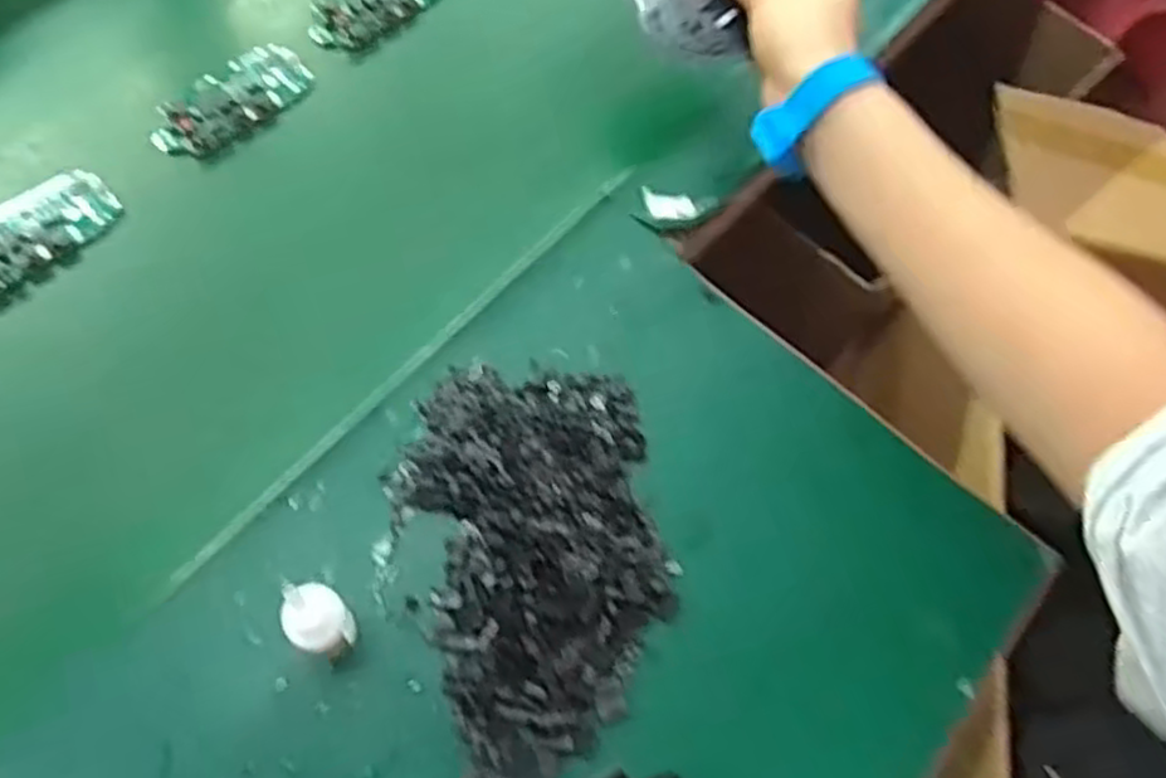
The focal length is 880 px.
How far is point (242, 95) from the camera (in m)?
0.52
